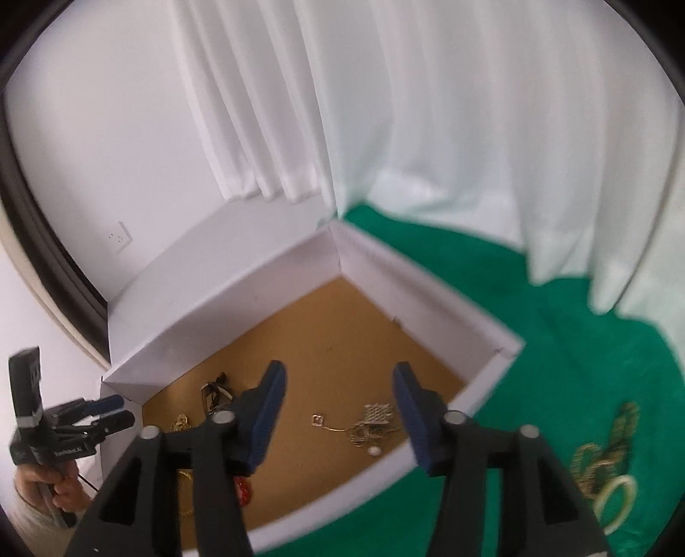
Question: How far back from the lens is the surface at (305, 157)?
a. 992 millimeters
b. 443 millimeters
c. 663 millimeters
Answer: c.

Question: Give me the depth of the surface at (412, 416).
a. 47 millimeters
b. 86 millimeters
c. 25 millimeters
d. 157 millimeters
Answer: b.

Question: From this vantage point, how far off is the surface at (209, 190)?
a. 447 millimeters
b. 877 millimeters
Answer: b.

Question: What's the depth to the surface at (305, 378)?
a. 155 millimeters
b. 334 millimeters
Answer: b.

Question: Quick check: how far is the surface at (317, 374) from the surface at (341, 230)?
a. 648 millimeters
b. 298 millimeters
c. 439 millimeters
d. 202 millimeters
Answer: d.

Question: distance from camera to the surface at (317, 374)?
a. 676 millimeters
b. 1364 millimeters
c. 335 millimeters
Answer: c.

